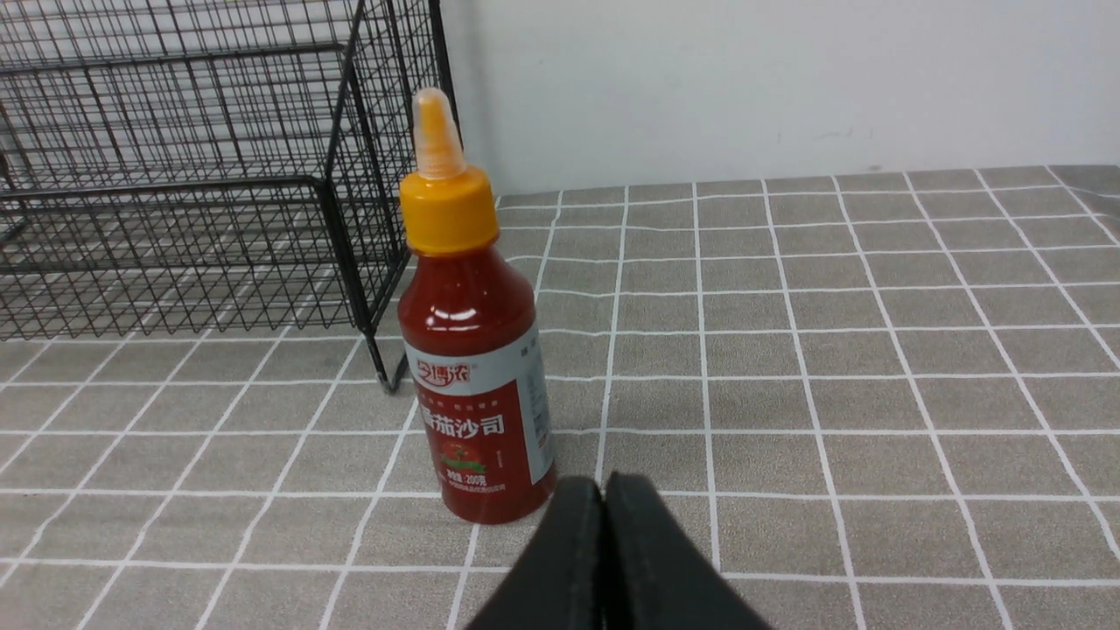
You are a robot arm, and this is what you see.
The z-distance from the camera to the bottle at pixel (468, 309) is 0.276 meters.
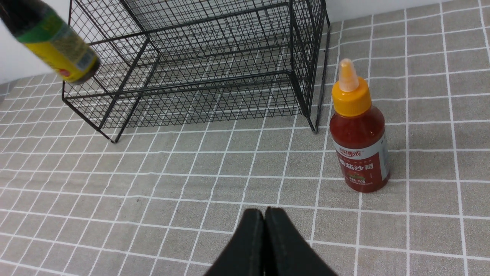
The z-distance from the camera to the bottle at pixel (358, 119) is 0.315 meters.
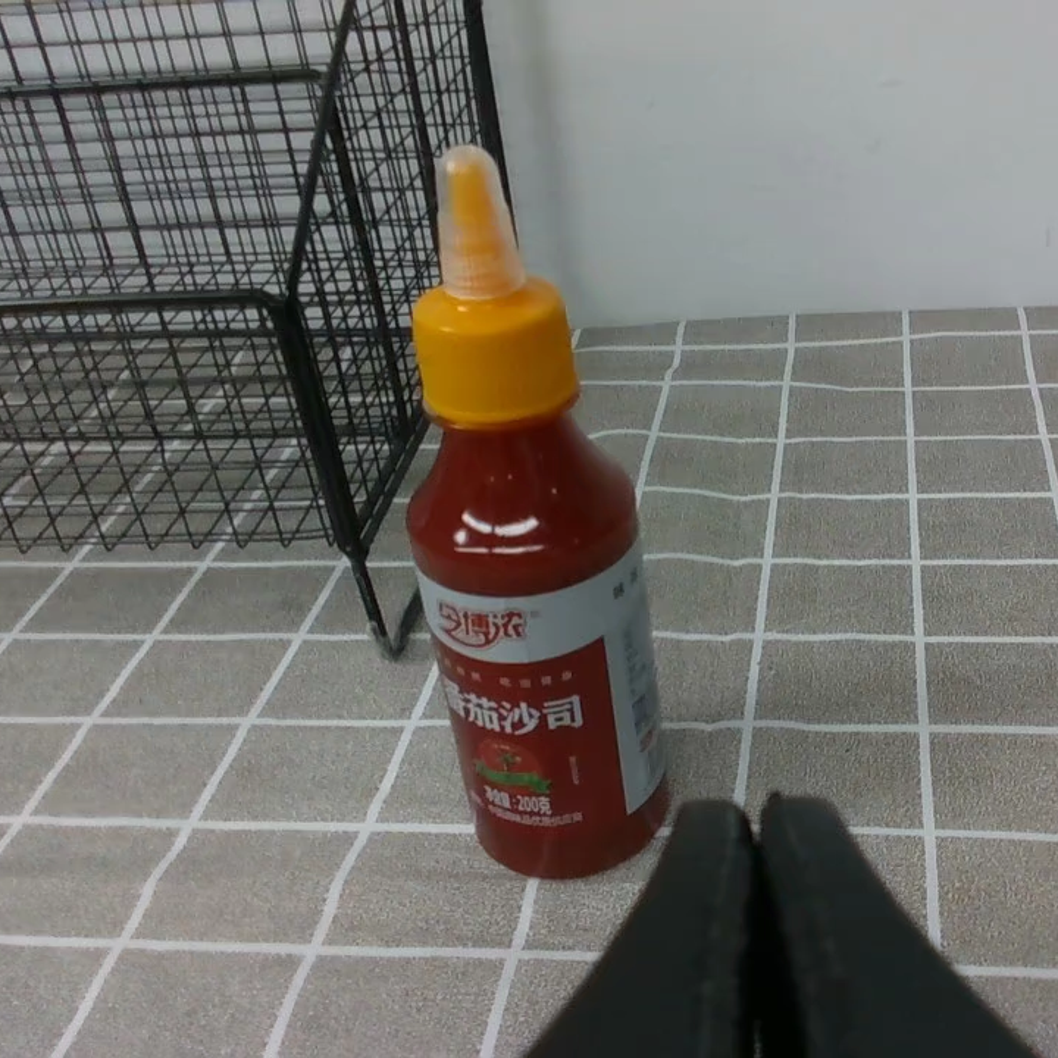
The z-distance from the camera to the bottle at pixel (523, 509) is 0.275 meters.
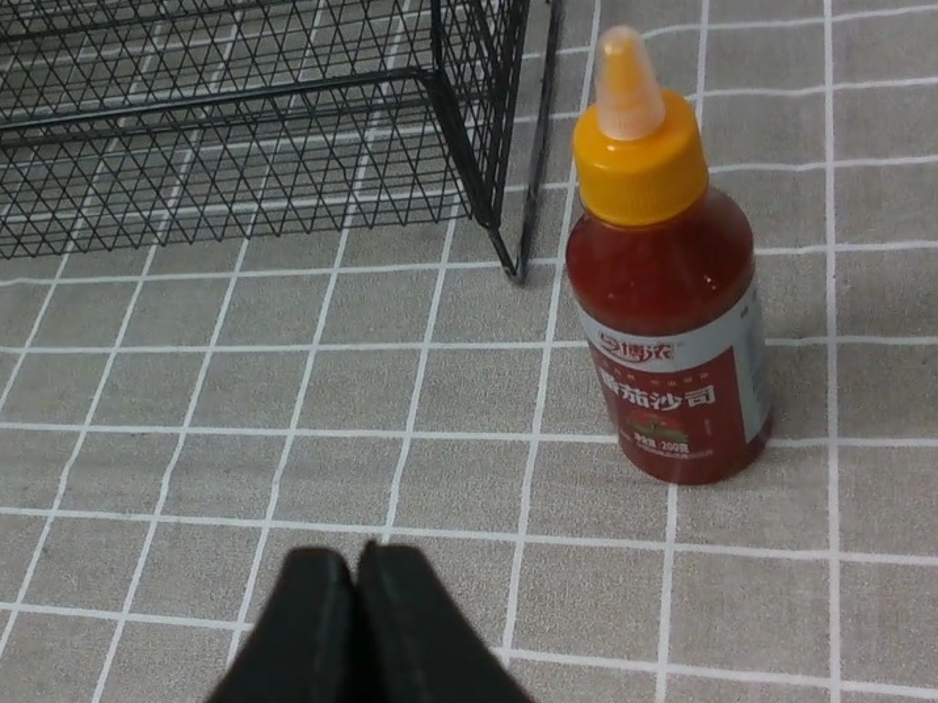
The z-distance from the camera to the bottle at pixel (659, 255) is 0.318 meters.
